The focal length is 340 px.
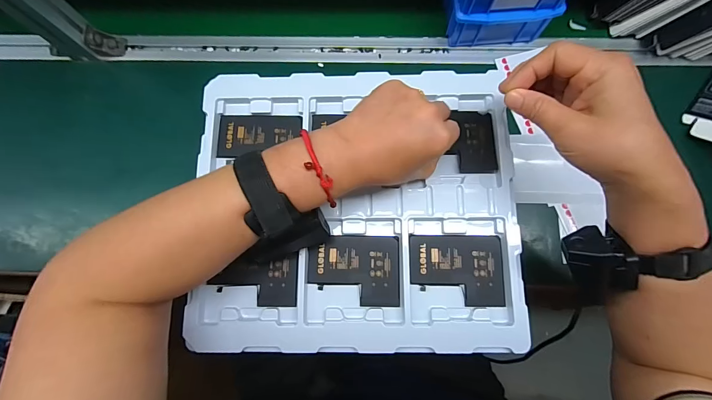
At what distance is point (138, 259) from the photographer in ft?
0.727

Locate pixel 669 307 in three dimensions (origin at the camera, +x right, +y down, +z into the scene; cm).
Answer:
(25.0, 8.6, 27.0)

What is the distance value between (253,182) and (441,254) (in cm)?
19.2

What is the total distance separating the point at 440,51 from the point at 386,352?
1.322 feet

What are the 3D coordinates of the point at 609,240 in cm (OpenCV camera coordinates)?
(21.1, 3.4, 28.2)

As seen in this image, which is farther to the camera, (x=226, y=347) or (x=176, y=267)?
(x=226, y=347)

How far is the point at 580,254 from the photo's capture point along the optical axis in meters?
0.269

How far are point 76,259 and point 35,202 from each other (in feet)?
1.050

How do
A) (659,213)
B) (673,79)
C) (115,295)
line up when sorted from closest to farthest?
(115,295) → (659,213) → (673,79)

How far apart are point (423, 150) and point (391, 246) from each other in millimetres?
110

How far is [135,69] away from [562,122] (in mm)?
540

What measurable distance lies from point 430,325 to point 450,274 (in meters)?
0.052

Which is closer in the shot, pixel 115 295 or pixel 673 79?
pixel 115 295

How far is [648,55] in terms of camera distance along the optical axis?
478mm

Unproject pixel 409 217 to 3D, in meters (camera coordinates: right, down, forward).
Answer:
(0.053, 0.018, 0.335)

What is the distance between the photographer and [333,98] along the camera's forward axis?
1.193 ft

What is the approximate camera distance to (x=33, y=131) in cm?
45.9

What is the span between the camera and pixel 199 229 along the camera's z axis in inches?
9.14

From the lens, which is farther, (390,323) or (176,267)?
(390,323)

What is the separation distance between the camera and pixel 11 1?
0.383 meters

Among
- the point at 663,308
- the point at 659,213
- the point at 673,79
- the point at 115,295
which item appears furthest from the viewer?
the point at 673,79

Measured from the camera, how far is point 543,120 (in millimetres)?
257

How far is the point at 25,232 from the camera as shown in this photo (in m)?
0.432
